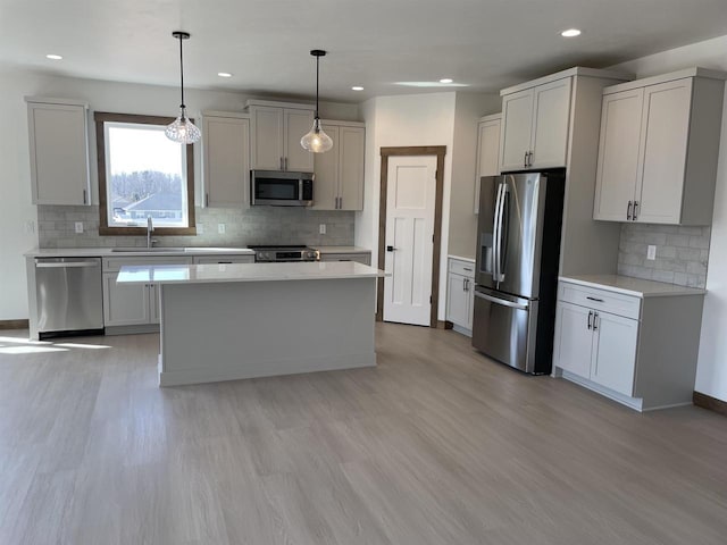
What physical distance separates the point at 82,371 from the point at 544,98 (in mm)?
4627

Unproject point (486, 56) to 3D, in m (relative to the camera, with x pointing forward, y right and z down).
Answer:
(4.49, 1.05, -1.84)

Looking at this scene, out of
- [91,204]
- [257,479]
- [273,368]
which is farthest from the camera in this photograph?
[91,204]

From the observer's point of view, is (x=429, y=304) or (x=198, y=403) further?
(x=429, y=304)

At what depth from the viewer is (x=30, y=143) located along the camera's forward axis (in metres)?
5.46

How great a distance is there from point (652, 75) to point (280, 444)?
4.06 meters

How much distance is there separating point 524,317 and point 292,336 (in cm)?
203

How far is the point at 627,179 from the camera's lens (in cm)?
421

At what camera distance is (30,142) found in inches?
215

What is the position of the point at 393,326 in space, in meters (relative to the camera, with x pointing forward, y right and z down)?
(6.38, 0.36, 0.65)

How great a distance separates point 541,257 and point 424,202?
6.73 feet

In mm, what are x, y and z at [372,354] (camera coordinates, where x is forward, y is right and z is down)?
(4836, 78, 756)

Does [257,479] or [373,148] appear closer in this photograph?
[257,479]

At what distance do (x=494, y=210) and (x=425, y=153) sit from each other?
1.62 metres

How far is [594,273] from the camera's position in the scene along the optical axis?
4.61m

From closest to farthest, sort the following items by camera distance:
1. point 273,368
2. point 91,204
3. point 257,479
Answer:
point 257,479 < point 273,368 < point 91,204

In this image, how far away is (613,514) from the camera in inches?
101

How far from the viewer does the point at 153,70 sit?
5.29 metres

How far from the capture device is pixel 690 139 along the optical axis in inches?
148

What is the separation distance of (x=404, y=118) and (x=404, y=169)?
1.96 feet

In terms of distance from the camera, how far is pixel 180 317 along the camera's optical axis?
418 cm

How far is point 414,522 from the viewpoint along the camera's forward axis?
2.46 metres

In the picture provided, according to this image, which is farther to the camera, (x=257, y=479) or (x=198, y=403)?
(x=198, y=403)
